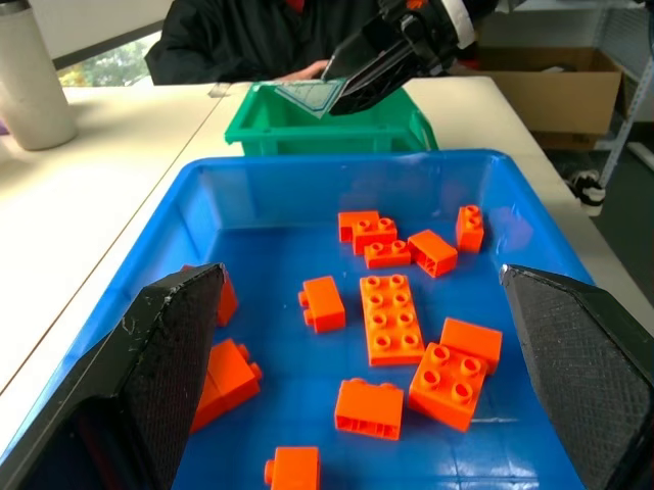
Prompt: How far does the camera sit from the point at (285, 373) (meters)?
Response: 0.216 m

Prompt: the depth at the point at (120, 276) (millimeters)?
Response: 203 mm

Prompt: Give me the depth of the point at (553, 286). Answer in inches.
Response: 3.1 in

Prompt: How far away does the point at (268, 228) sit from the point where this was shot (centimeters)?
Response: 31.9 cm

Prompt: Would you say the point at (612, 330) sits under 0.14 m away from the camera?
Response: yes

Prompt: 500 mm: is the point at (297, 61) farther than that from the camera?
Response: yes

